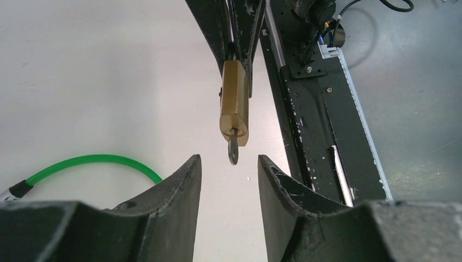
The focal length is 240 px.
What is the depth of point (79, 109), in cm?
40.5
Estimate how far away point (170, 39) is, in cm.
45.6
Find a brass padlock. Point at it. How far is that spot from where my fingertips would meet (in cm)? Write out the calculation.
Where the fingertips would meet: pixel (229, 159), depth ≈ 14.9 cm
Brass padlock: pixel (235, 88), depth ≈ 13.7 cm
Forward = object depth − fingertip depth = 13.7 − 14.9 = -1.2 cm
Right of the fingertips ≈ 0.3 cm
Down from the fingertips ≈ -4.3 cm
Distance = √(forward² + right² + down²) = √((-1.2)² + 0.3² + (-4.3)²) = 4.5 cm
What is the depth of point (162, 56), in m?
0.44
